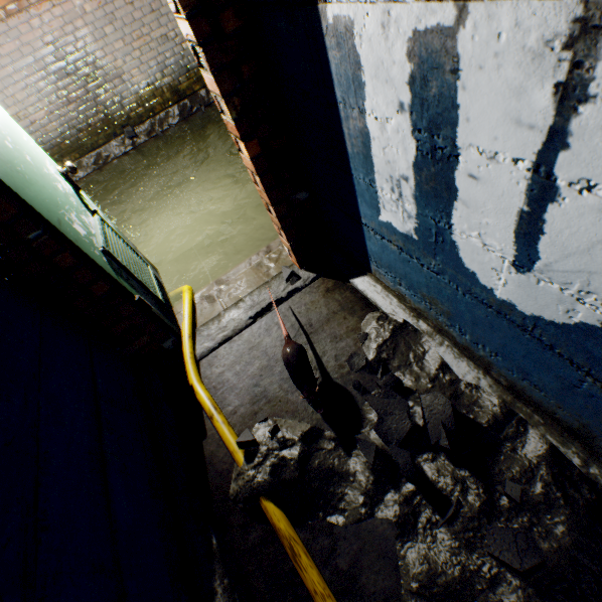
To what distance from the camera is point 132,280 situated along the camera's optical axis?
2270 mm

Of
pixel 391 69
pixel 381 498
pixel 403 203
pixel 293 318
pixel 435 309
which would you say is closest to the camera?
pixel 391 69

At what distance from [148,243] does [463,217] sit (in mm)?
4371

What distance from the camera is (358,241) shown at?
6.71ft

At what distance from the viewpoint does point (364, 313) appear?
7.24 feet

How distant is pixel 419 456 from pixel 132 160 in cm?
611

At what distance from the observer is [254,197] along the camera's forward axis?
440 cm

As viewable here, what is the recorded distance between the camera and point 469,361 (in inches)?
65.9

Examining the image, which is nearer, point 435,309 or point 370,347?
point 435,309

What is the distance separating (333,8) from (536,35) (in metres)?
0.70

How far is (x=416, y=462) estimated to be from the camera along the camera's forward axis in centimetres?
154

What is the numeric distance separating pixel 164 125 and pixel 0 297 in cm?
523

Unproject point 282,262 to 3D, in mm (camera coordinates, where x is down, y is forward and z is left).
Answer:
(-325, 2739, 160)

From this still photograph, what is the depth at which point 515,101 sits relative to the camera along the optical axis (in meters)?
0.75

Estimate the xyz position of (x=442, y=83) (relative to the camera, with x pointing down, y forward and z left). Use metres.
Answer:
(-0.60, 0.89, -0.39)

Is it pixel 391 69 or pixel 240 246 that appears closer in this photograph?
pixel 391 69

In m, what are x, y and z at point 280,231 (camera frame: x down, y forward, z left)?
(-0.51, 2.36, 0.15)

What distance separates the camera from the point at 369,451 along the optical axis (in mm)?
1608

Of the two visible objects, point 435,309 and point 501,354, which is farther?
point 435,309

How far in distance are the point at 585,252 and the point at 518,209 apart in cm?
20

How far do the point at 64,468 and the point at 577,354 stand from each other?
1.87 metres

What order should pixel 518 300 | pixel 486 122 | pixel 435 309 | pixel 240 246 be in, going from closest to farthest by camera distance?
pixel 486 122 → pixel 518 300 → pixel 435 309 → pixel 240 246

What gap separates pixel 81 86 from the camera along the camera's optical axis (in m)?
4.93
